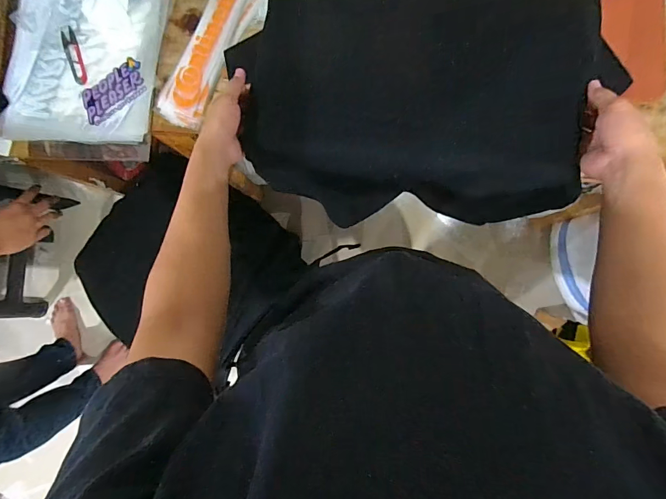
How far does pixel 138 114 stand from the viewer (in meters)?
0.66

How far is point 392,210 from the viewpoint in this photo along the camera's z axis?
4.455ft

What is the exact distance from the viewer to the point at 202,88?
66.2 centimetres

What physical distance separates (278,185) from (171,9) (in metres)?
0.37

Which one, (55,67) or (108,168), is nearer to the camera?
(55,67)

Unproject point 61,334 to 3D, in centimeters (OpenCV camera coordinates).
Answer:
(-106.8, 33.1, 144.2)

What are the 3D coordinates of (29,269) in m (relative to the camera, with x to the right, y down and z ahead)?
(-1.234, 0.080, 1.482)

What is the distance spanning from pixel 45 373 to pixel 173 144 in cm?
121.2

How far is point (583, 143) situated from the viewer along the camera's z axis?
1.643 feet

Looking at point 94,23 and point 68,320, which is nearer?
point 94,23

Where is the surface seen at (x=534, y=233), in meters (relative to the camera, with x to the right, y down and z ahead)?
(0.643, -0.051, 1.303)

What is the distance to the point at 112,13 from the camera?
66.6cm

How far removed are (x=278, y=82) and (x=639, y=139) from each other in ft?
1.59

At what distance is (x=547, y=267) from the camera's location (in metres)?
1.30

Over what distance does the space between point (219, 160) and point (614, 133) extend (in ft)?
1.47

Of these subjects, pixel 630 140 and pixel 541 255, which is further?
pixel 541 255

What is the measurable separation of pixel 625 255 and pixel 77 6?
92.9cm

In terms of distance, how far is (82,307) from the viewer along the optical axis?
1526 millimetres

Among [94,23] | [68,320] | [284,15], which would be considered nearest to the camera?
[284,15]

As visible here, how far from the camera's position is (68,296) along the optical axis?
1.51 m

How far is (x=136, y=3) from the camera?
661 millimetres

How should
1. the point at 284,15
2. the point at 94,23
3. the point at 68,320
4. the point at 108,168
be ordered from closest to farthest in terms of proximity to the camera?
the point at 284,15 → the point at 94,23 → the point at 108,168 → the point at 68,320

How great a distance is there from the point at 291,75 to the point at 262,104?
6.7 centimetres
